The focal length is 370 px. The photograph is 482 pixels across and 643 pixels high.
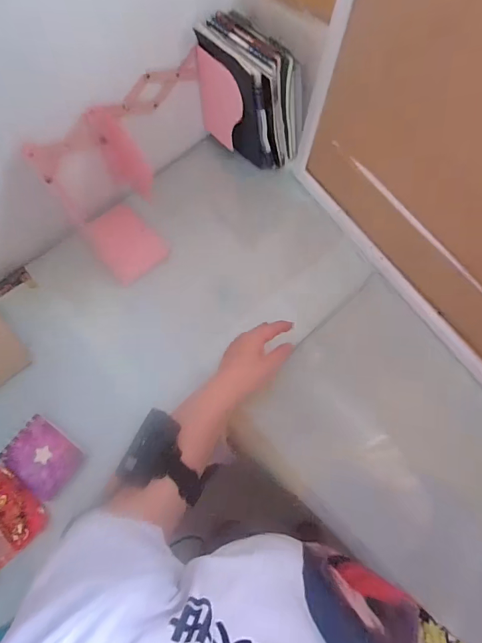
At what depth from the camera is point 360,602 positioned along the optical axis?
0.958 feet

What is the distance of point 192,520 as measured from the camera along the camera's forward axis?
1.603 ft

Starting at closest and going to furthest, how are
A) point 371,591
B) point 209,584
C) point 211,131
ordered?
point 209,584 → point 371,591 → point 211,131

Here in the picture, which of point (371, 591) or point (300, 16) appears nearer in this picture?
point (371, 591)

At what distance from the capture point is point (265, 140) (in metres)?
0.644

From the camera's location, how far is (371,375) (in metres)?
0.602

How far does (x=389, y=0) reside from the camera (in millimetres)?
447

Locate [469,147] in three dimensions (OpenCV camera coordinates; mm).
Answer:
(291, -221, 485)

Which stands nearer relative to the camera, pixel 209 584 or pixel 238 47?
pixel 209 584

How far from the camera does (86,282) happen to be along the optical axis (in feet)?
2.091

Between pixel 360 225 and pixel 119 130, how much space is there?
1.379 feet

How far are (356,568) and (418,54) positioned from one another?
0.607 metres

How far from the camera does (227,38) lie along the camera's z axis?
556 mm

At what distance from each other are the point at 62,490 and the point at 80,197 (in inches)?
18.14

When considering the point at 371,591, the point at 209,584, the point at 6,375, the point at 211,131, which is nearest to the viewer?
the point at 209,584

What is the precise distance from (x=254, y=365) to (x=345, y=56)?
433 mm

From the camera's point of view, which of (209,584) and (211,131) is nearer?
(209,584)

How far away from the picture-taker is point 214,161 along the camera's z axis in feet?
2.456

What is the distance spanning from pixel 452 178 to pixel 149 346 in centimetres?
52.2

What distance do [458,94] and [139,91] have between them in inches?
17.46

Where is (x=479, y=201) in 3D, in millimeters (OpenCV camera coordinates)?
(315, -158, 500)

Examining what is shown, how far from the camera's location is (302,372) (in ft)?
1.985

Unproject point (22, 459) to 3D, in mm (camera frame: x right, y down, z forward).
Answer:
(-299, 188, 492)
